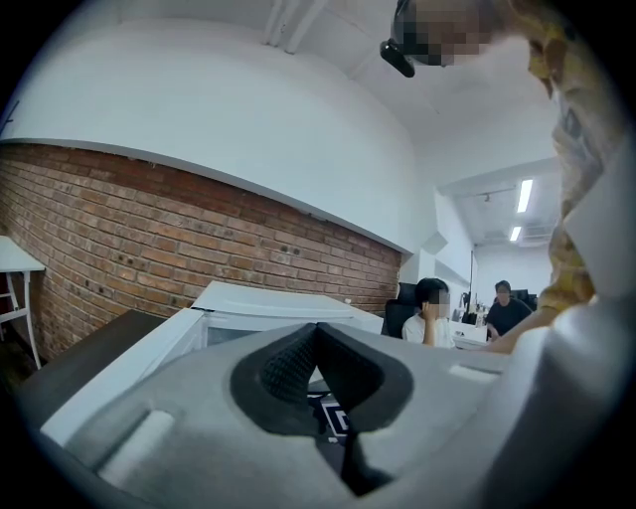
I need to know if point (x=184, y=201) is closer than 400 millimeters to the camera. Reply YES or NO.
NO
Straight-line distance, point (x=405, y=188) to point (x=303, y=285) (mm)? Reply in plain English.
roughly 1282 millimeters
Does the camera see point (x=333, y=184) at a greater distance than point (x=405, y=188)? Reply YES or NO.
NO
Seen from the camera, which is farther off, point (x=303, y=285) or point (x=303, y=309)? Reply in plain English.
Point (x=303, y=285) lies farther out.
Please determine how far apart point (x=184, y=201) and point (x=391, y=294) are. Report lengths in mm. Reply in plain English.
Roughly 1573 millimeters in a straight line.
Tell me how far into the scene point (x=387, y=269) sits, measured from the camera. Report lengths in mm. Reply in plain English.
Roughly 1223 millimeters from the viewpoint.
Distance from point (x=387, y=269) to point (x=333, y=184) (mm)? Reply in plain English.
Straight line: 849 millimeters.
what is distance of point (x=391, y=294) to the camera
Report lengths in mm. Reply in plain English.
Close to 1247 millimeters.
